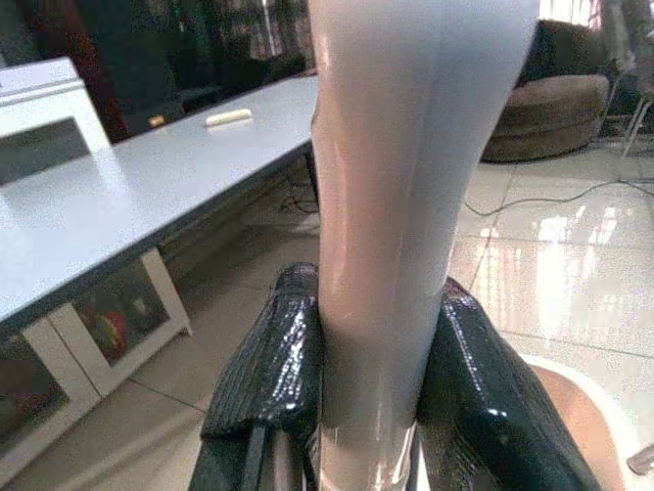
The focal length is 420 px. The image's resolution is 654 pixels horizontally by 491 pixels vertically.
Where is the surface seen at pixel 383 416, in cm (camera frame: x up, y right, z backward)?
(-3.2, 1.0, -7.9)

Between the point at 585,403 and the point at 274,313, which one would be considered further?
the point at 585,403

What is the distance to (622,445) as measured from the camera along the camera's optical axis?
0.365 meters

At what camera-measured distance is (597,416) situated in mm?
385

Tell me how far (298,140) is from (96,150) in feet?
1.876

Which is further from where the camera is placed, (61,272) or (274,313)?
(61,272)

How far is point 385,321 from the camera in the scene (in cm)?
6.4

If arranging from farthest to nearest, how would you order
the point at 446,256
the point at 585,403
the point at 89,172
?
the point at 89,172 → the point at 585,403 → the point at 446,256

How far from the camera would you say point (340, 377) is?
0.073 metres

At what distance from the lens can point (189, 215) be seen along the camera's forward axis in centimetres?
52.0

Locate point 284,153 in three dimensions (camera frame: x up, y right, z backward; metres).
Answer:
(0.144, -0.074, -0.664)

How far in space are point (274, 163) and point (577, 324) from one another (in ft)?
2.877

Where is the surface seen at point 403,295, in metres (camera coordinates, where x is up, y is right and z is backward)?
(-0.007, 0.010, -0.061)

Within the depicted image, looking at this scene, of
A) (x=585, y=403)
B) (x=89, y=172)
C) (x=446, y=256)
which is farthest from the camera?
(x=89, y=172)

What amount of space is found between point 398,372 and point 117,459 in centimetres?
110.1

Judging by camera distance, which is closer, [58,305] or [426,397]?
[426,397]

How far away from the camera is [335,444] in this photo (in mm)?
80

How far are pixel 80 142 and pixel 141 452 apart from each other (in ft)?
2.373

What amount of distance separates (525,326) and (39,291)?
1.044 m

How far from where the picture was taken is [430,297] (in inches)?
2.51

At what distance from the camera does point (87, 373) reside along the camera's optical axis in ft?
3.338

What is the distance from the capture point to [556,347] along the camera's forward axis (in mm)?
1001

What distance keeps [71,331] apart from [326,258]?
44.05 inches
